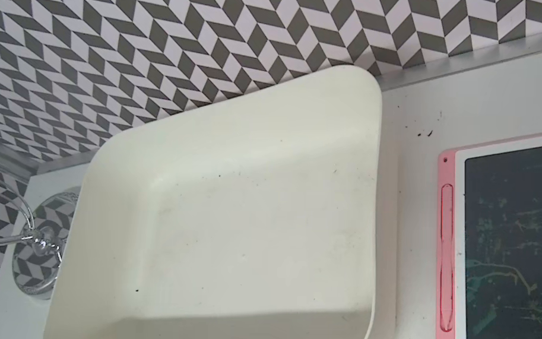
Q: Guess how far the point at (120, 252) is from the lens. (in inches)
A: About 19.4 in.
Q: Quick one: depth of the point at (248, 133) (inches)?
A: About 17.6 in.
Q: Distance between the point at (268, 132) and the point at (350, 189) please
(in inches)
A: About 4.2 in.
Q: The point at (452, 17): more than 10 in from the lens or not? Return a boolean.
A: True
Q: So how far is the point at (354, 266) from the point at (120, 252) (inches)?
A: About 11.4 in.
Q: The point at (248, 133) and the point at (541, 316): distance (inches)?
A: About 12.5 in.
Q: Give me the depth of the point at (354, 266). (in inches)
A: About 13.8 in.
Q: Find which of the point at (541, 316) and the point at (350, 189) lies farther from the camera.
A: The point at (350, 189).
